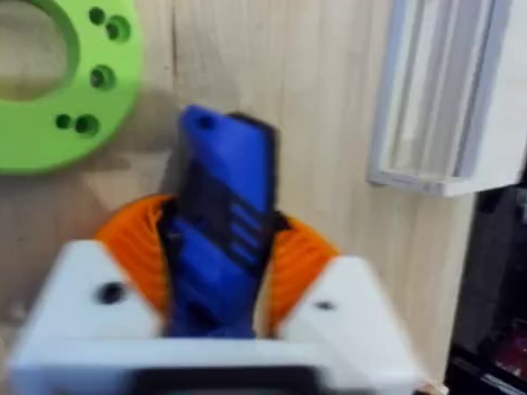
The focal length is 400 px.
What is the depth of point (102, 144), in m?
0.155
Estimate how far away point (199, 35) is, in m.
0.187
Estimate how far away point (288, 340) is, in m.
0.123
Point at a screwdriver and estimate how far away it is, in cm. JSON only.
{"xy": [219, 219], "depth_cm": 17.0}
